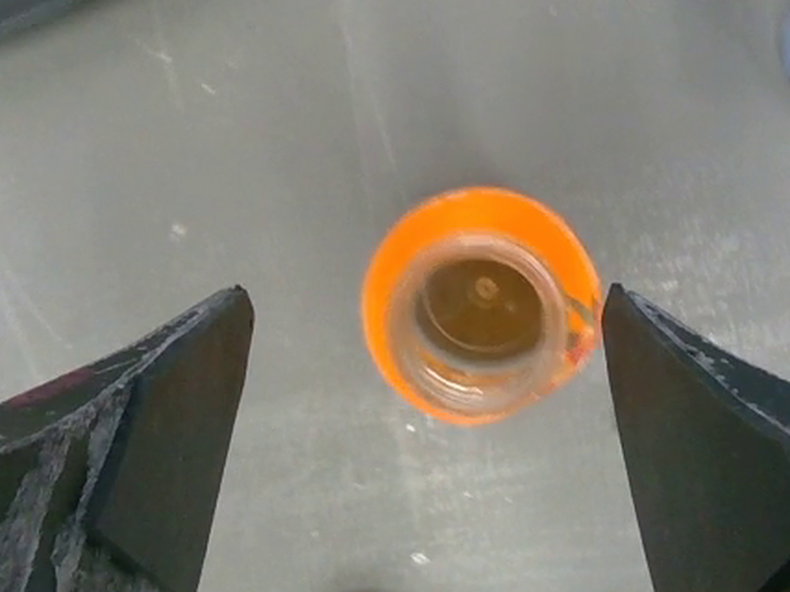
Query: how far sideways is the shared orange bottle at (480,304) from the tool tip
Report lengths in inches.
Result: 0.4 inches right
